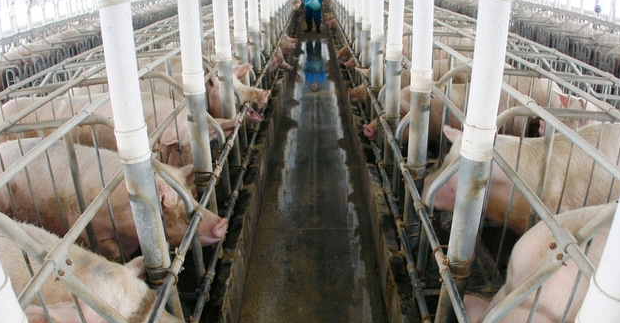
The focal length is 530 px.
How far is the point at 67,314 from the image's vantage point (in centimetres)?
244

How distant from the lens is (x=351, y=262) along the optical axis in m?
5.16

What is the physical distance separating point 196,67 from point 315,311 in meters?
2.26

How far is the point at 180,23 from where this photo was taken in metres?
4.08

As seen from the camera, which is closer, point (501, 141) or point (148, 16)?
point (501, 141)

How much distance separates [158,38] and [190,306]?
158 inches

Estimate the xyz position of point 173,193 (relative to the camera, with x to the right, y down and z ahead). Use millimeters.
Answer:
(-1091, 256, 4178)

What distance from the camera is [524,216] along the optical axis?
4258 mm

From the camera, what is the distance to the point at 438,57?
9012 mm

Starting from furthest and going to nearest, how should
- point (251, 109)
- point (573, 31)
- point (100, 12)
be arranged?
point (573, 31)
point (251, 109)
point (100, 12)

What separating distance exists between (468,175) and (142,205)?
1817 mm

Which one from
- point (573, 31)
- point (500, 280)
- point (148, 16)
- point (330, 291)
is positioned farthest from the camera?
point (148, 16)

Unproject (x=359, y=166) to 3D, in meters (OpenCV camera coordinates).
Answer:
(0.68, 0.07, 7.25)

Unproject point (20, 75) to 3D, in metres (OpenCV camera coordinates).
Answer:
(-5.65, -1.68, 10.18)

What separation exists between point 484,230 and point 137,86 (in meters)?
3.58

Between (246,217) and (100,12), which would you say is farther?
(246,217)

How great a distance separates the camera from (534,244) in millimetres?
3098

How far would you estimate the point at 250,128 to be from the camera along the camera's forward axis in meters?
7.26

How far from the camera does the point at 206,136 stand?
4618 millimetres

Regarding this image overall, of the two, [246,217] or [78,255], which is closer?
[78,255]

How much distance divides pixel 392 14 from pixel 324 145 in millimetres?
3385

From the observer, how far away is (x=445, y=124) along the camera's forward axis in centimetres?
486

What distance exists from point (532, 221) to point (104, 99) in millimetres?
3200
